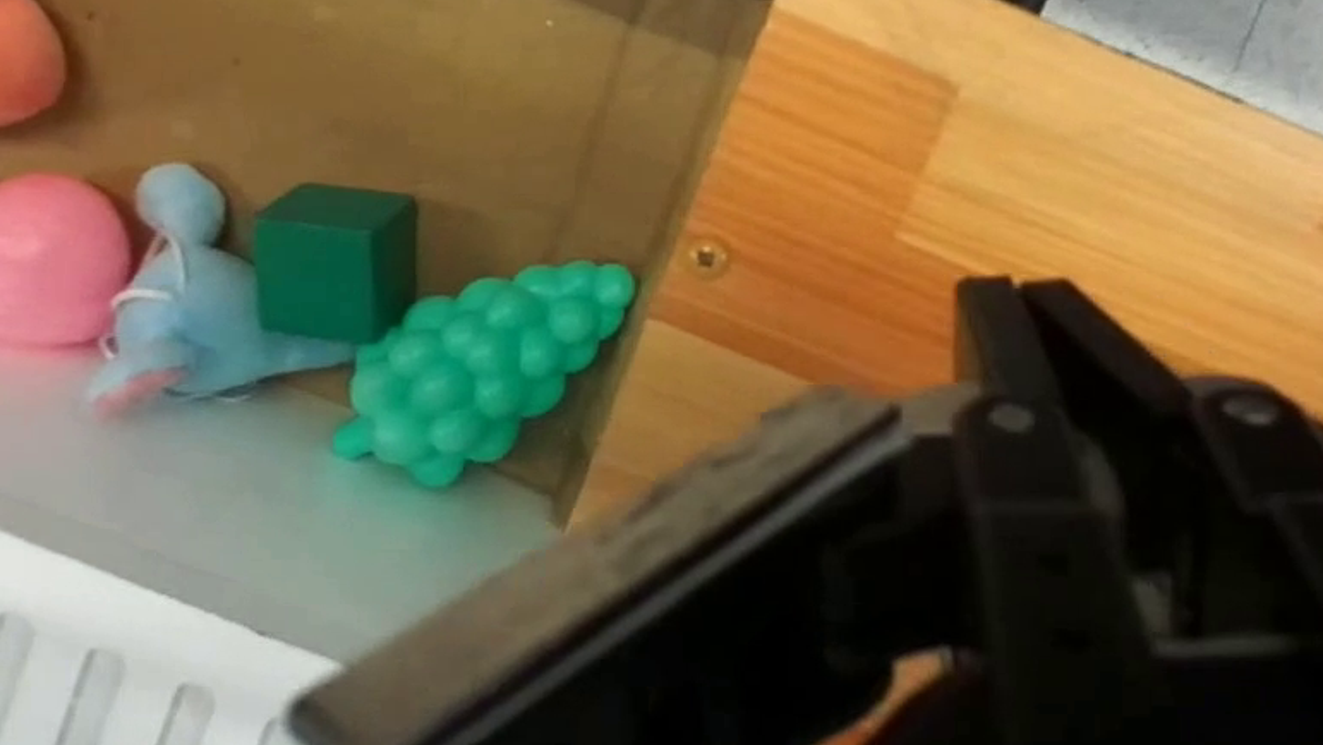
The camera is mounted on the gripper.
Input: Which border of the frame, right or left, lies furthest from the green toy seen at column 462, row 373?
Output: Right
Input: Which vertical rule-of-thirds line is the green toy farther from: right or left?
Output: Right
